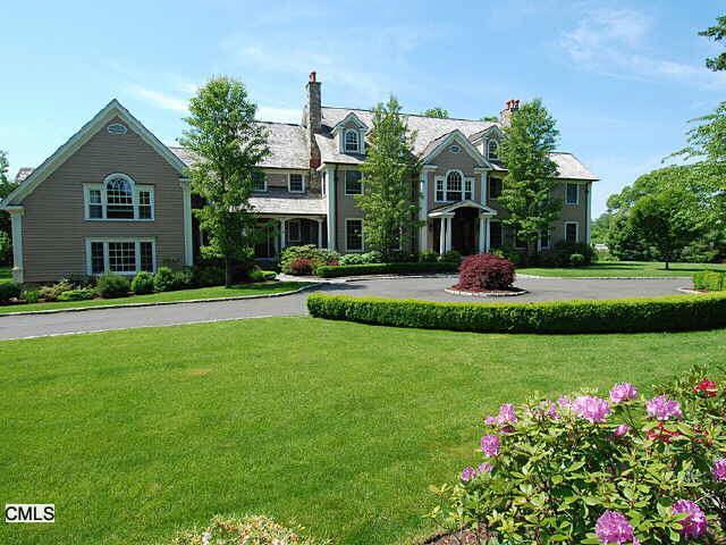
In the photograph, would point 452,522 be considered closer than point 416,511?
Yes

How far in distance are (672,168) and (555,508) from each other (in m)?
20.4

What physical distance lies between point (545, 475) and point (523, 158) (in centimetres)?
3480

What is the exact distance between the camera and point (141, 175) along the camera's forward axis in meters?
24.1

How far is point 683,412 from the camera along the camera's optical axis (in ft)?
9.78

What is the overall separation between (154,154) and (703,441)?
26633mm

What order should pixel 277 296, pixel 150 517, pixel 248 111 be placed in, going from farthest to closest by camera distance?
1. pixel 248 111
2. pixel 277 296
3. pixel 150 517

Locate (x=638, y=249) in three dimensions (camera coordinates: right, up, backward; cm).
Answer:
(3105, 262, -4975)

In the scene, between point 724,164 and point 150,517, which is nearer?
point 150,517

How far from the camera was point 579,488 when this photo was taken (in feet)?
7.77

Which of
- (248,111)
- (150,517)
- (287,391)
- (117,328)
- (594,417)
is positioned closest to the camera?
(594,417)

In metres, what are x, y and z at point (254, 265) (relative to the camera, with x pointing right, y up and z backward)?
(-6.24, 0.42, -25.41)

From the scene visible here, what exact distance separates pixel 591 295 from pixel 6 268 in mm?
54596

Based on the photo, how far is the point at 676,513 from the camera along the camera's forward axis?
203 centimetres

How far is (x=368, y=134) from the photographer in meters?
33.7

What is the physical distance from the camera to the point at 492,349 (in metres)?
9.52

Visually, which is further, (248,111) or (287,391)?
(248,111)

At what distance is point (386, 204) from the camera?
29016mm

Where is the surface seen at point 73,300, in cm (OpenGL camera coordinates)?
(-1296, -124, -1972)

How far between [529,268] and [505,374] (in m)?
27.8

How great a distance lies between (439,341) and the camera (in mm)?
10367

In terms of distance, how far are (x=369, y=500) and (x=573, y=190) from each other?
39.6 m

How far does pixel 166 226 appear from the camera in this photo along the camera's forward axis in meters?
24.6
